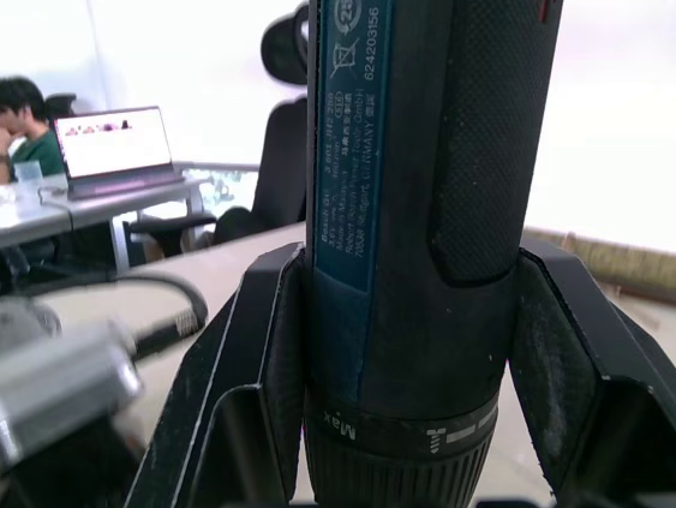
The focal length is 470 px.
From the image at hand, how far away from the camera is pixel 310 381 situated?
85mm

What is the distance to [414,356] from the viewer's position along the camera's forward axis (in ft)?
0.238

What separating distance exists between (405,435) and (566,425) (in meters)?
0.026

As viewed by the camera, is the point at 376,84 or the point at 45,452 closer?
the point at 376,84

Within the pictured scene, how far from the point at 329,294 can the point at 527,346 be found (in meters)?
0.033

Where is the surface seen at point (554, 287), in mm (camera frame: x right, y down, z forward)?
(33, 5, 70)

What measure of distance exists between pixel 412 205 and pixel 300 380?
0.037m

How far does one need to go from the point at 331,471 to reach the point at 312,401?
0.014 metres

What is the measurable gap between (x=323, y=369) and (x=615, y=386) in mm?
44

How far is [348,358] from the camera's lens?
0.076 metres

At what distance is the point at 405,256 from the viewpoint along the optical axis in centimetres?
6.7

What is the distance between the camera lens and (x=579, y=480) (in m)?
0.063

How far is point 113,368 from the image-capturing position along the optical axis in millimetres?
139

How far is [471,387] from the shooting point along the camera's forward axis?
3.04 inches

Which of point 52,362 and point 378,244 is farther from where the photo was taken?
point 52,362

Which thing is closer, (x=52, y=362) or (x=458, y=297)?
(x=458, y=297)

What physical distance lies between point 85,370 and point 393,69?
123 millimetres

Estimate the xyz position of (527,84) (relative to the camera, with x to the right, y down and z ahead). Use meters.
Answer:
(0.025, -0.023, 0.061)

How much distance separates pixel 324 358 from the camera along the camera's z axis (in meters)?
0.080

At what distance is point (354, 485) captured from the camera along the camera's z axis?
0.281 feet

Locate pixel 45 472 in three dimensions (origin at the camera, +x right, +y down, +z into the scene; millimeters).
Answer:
(-82, 61, 135)
